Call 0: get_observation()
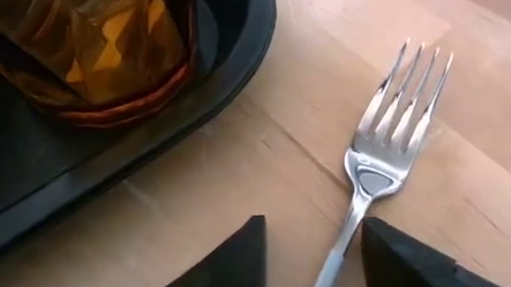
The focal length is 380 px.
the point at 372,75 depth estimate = 0.14 m
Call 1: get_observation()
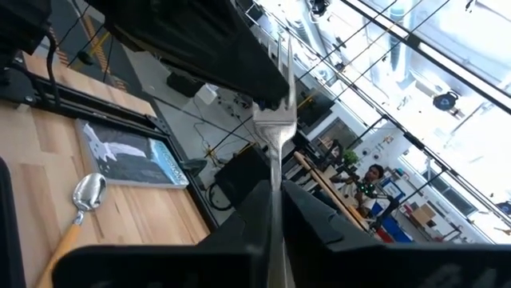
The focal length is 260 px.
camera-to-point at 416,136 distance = 4.08 m
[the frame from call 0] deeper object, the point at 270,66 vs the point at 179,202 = the point at 270,66
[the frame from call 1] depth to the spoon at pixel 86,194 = 0.38 m
